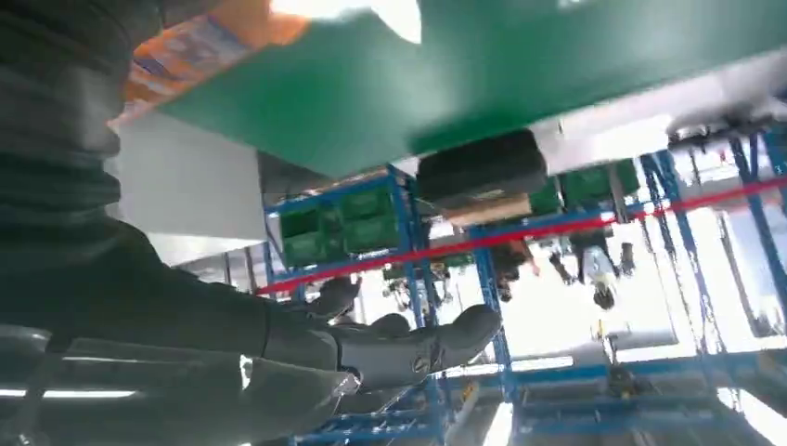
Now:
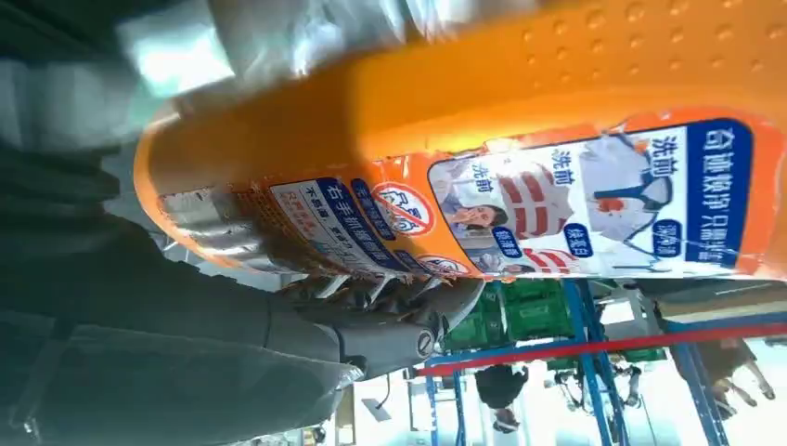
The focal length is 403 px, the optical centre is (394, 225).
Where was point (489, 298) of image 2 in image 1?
[330, 218]
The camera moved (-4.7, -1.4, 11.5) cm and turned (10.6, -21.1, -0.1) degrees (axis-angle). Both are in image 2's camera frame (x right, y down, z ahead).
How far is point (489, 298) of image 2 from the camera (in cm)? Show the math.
Same point in image 1: (330, 218)
Lens distortion: small
With the camera's turn undone = (330, 218) rotated by (-10.6, 21.1, 0.1) degrees = (481, 294)
Shift in x = 481 − 489 = -8 px, too small to triangulate
Depth ≈ 297.0 cm
